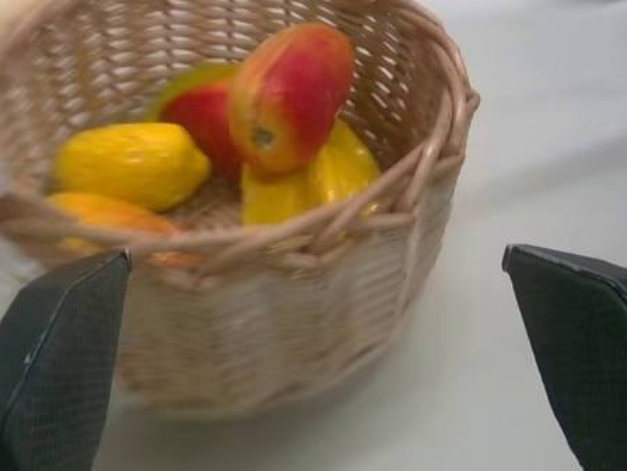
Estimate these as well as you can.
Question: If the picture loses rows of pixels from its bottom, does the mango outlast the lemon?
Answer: Yes.

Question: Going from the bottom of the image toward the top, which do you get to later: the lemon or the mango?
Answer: The mango.

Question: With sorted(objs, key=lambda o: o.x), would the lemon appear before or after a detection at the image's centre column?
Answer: Before.

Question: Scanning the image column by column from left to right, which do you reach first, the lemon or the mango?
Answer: The lemon.

